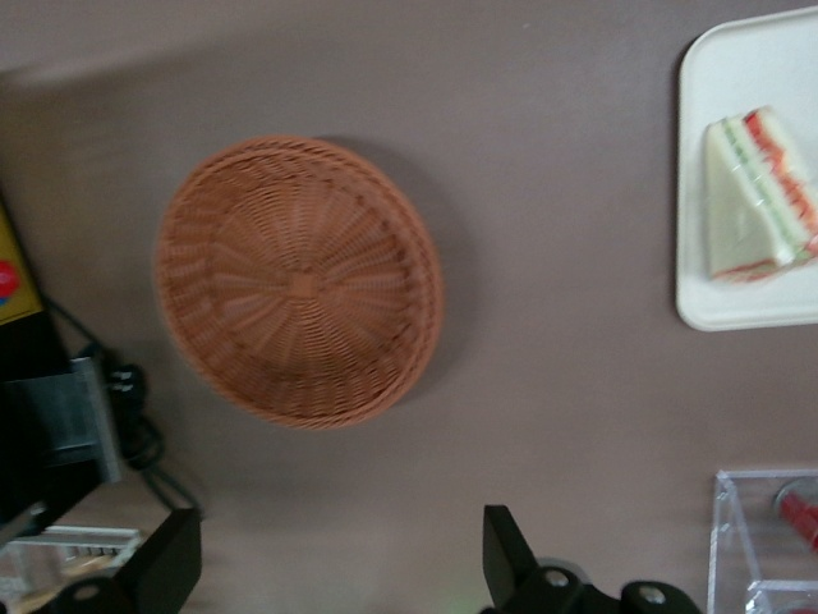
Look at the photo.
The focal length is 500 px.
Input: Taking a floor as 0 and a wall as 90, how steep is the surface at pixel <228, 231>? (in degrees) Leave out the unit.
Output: 21
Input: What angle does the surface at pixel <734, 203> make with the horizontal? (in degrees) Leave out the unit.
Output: 74
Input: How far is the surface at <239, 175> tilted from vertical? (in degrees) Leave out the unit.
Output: 35
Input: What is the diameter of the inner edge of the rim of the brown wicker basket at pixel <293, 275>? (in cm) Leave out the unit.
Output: 27.1
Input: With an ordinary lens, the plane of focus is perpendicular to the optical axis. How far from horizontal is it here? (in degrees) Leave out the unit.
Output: 19
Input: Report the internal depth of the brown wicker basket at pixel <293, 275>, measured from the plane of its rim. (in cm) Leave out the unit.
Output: 4.9
